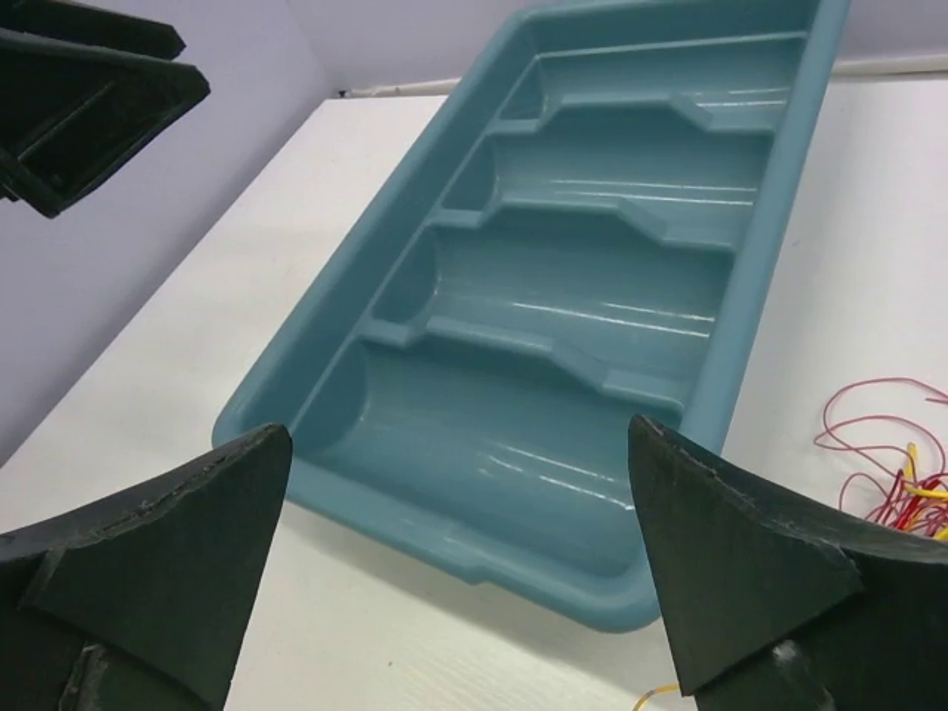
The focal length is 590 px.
Measure the sideways offset of the blue tray @ [554, 274] from the jaws.

Around 6.8 centimetres to the right.

How far does the TCP still need to travel forward to reach the level of the blue tray @ [554, 274]?

26.6 centimetres forward.

